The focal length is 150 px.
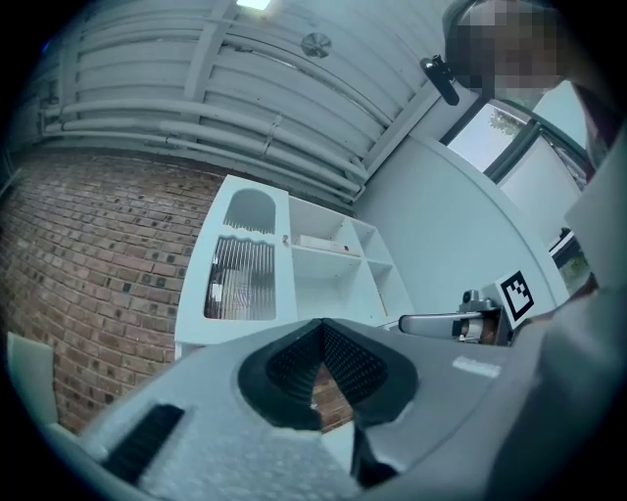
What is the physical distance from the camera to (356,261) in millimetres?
727

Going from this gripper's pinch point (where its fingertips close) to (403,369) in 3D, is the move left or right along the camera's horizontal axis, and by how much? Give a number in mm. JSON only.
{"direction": "right", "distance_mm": 26}

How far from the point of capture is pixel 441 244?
2.864 ft

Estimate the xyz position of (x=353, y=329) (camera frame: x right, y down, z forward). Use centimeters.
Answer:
(2.5, 5.4, 9.1)

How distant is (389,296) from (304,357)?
923mm

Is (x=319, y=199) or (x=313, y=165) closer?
(x=313, y=165)

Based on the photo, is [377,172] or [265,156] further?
[377,172]

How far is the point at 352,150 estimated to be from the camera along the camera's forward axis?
1.452 metres

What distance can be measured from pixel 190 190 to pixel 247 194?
0.606 meters

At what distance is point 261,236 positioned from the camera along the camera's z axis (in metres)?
0.481

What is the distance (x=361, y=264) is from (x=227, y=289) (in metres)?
0.602

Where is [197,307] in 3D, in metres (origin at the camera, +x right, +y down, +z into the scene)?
(-0.275, 0.137, 0.276)

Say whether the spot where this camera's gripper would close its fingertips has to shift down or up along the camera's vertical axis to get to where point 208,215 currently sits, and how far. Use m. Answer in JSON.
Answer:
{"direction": "up", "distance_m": 0.163}

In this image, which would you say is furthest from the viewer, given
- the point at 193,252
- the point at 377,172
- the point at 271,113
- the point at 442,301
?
the point at 377,172

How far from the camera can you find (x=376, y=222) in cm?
145.0

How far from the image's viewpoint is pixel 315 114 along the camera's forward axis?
111.3cm

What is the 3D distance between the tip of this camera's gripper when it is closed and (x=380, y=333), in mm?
44

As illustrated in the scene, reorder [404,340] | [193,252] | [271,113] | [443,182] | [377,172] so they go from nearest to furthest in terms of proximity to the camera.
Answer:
[404,340], [193,252], [443,182], [271,113], [377,172]

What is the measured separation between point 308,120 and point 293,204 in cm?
106.7

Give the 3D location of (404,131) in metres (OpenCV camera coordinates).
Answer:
(0.897, -1.197, 1.131)

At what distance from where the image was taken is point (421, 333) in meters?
0.146

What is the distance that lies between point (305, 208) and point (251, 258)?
458 millimetres

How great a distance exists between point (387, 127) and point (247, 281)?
1.927m

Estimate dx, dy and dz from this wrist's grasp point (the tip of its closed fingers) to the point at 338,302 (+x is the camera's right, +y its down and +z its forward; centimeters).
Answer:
(11.9, 25.0, 68.5)

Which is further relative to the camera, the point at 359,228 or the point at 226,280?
the point at 359,228

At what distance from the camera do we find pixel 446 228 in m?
0.853

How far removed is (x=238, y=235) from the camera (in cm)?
44.0
